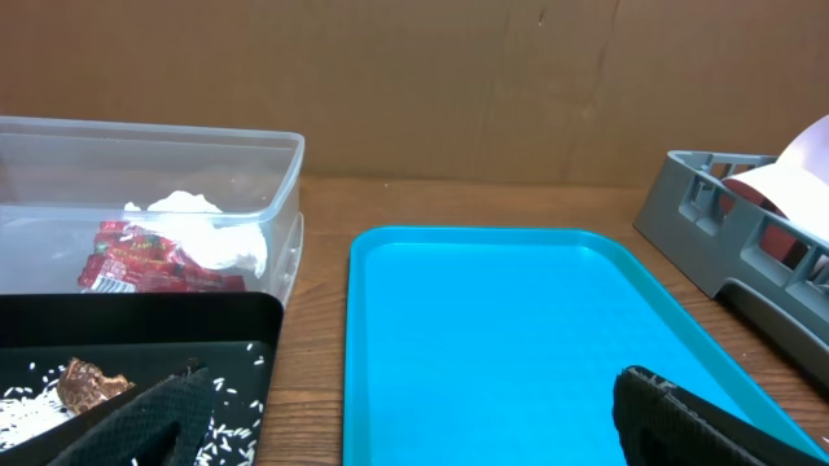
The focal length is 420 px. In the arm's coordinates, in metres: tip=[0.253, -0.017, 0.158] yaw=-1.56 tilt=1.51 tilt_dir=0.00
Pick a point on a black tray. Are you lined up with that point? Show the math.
Black tray: at (136, 334)
Going straight down, the gripper lands: below the picture
Error right in the picture ≈ -0.186 m
Error up in the picture ≈ 0.160 m
Picture right, in the arm's axes = (cos(yaw), sin(yaw)) = (cos(-1.56), sin(-1.56)) = (0.011, -1.000)
Picture up, in the arm's axes = (-sin(yaw), cos(yaw)) = (1.000, 0.011)
Move = error right × picture right + error up × picture up = -0.186 × (0.011, -1.000) + 0.160 × (1.000, 0.011) = (0.158, 0.188) m
Goal = tip + move = (0.253, -0.017) + (0.158, 0.188) = (0.411, 0.171) m
Length of the move = √(0.158² + 0.188²) = 0.246 m
Lined up (within 0.02 m)? 0.246 ≥ 0.02, so no
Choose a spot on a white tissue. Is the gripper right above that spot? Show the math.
White tissue: at (231, 246)
Going straight down, the gripper lands: below the picture
Error right in the picture ≈ -0.119 m
Error up in the picture ≈ 0.182 m
Picture right, in the arm's axes = (cos(yaw), sin(yaw)) = (cos(-1.56), sin(-1.56)) = (0.011, -1.000)
Picture up, in the arm's axes = (-sin(yaw), cos(yaw)) = (1.000, 0.011)
Move = error right × picture right + error up × picture up = -0.119 × (0.011, -1.000) + 0.182 × (1.000, 0.011) = (0.181, 0.121) m
Goal = tip + move = (0.253, -0.017) + (0.181, 0.121) = (0.434, 0.104) m
Length of the move = √(0.181² + 0.121²) = 0.218 m
Lined up (within 0.02 m)? 0.218 ≥ 0.02, so no
